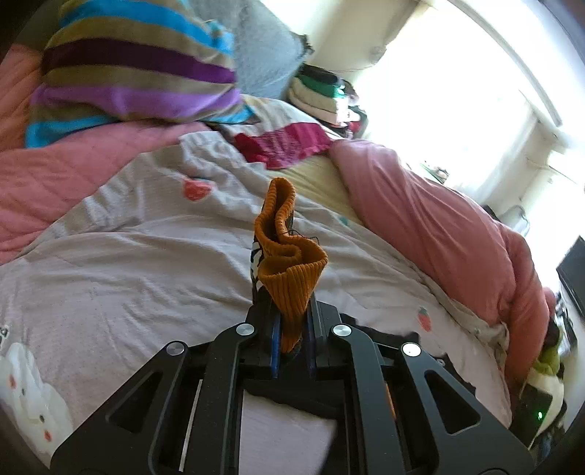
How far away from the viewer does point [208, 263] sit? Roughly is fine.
About 28 cm

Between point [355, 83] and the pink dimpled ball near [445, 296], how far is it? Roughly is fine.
Not visible

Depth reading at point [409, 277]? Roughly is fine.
About 53 cm

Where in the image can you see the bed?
[121, 285]

